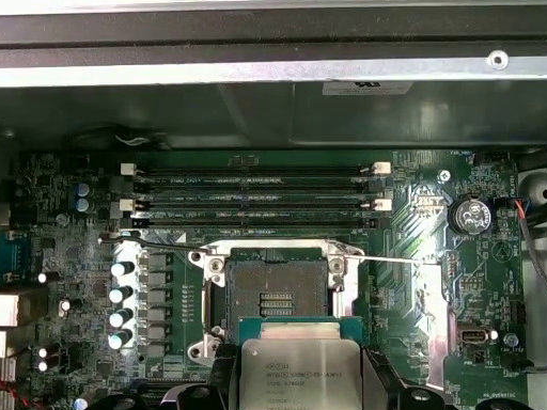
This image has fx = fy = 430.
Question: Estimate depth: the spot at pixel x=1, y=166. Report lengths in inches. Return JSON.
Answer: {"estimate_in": 8.2}

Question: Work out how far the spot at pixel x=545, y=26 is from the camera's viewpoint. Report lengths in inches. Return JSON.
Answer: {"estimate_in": 3.9}

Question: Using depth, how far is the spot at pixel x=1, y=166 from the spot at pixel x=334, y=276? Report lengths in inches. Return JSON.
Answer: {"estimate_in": 7.3}

